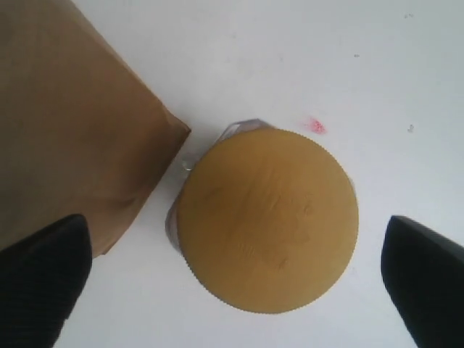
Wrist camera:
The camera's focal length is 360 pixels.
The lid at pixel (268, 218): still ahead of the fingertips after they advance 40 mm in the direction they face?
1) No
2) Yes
2
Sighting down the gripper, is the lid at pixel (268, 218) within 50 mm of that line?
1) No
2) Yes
2
